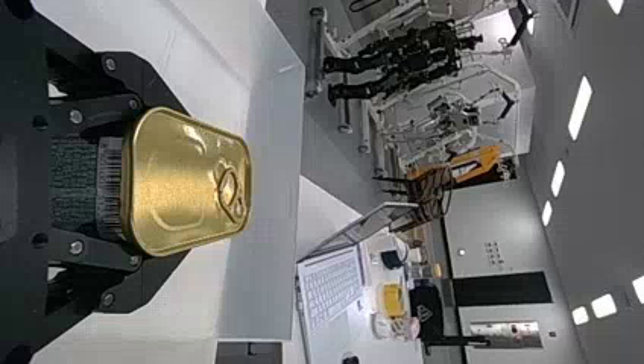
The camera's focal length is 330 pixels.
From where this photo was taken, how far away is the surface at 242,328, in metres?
0.309 metres
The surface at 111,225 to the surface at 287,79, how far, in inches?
13.7 inches
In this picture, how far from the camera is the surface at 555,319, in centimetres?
627.3 centimetres
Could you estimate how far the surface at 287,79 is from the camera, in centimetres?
42.5 centimetres
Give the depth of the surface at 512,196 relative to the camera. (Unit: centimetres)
709.3 centimetres
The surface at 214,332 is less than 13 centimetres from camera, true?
No
